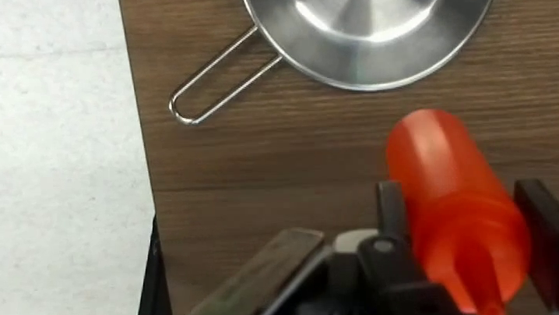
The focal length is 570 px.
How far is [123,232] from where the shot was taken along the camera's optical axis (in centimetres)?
118.8

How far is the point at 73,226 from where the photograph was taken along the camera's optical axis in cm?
119.1

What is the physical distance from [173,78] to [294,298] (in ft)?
0.841

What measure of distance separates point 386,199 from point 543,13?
0.220m

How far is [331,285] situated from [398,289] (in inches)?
0.84

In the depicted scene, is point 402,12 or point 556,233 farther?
point 402,12

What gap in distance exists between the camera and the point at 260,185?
364 mm

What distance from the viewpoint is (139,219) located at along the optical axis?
3.856 ft

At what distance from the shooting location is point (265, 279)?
0.374 ft

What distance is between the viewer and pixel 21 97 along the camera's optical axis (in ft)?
3.623

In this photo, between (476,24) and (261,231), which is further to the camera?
(261,231)

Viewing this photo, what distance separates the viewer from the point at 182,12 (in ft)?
1.091

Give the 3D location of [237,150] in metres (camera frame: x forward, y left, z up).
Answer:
(0.358, 0.025, 0.005)

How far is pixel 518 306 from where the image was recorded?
0.376 metres

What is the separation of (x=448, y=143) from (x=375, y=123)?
0.550ft

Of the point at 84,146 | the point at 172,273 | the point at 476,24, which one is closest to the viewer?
the point at 476,24

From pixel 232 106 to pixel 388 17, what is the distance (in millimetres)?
106

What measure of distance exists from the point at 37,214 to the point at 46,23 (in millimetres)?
373

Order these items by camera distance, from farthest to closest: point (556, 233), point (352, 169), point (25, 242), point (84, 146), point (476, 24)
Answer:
point (25, 242), point (84, 146), point (352, 169), point (476, 24), point (556, 233)

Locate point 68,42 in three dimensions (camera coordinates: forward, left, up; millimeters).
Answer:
(1061, 361, 200)

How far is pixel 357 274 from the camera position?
122mm

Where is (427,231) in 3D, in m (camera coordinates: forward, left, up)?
(0.142, -0.038, -0.019)

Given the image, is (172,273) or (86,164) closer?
(172,273)
